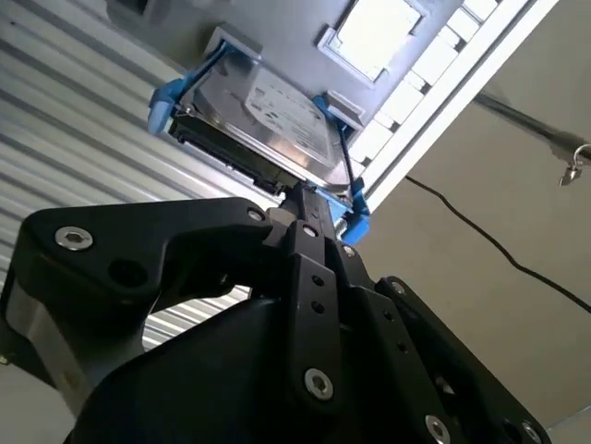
camera distance: the disk located at (269, 115) less than the surface at (556, 252)? Yes or no?

Yes.

Give me the range from the camera to the surface at (537, 364). Measure in inches. Round it. Just the number.

72

Please report the distance between the lens and the surface at (398, 226). Measure in inches. Round it. Just the number.

53

